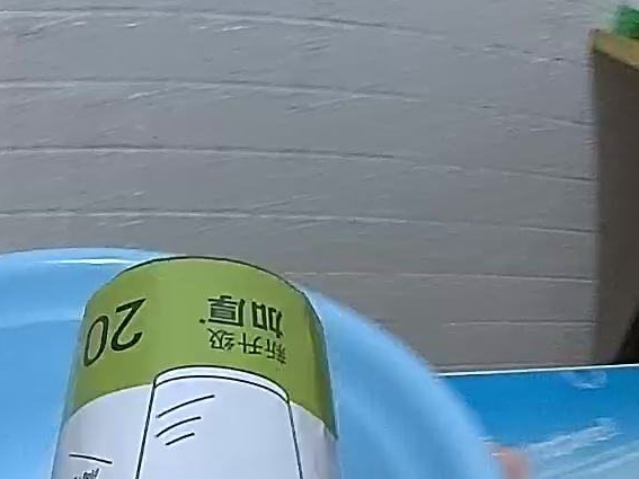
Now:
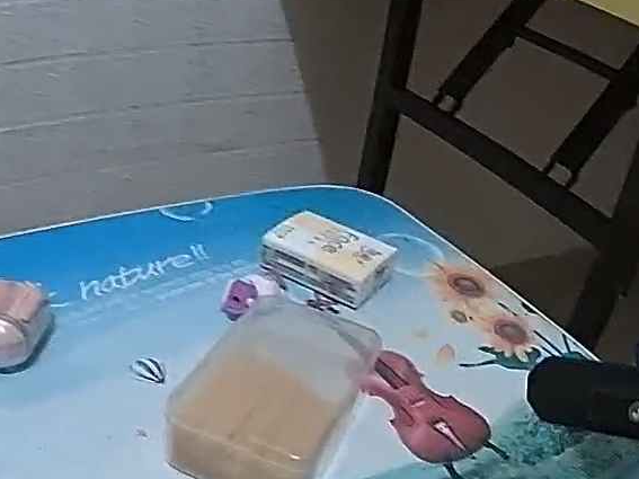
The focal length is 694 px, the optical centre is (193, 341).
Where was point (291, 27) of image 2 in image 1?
[598, 168]
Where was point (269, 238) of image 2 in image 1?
out of view
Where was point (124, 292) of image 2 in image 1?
[566, 460]
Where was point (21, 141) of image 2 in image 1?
[340, 233]
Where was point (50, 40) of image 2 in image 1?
[390, 139]
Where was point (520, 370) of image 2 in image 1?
out of view
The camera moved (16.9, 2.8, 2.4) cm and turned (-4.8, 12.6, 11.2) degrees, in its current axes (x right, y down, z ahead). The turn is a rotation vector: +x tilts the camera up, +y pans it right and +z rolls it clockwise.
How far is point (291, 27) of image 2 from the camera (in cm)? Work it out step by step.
Match in image 1: (598, 168)
Lens distortion: too large to triangulate
Depth ≈ 83.7 cm
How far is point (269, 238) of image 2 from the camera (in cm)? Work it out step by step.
Match in image 1: out of view, so can't triangulate
Depth ≈ 37.6 cm
